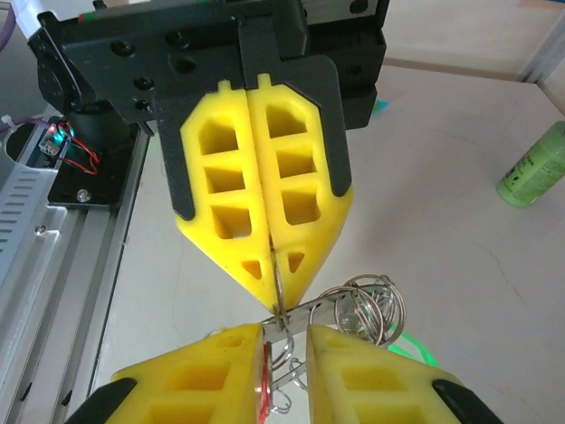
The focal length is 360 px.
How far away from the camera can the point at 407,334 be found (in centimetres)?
33.5

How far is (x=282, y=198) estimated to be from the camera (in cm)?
10.0

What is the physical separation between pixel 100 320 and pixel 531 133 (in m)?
0.679

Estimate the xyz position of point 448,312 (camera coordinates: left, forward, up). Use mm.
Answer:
(-168, 357, -101)

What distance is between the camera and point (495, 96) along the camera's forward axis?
25.56 inches

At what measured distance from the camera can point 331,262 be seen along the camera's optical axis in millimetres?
373

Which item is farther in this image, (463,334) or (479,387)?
(463,334)

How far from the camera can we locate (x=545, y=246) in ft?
1.428

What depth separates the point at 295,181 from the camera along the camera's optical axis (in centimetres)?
9.8

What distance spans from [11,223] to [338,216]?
37.0 centimetres

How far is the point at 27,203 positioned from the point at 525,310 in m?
0.530

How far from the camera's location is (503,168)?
0.519 m

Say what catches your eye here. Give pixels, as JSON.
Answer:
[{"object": "red tag", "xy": [263, 396]}]

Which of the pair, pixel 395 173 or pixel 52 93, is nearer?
pixel 52 93

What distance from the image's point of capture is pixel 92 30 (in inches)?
3.91

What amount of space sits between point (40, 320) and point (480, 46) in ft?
2.713

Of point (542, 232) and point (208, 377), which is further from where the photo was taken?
point (542, 232)

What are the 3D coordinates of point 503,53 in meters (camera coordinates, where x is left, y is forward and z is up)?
(-0.444, 0.709, 0.319)
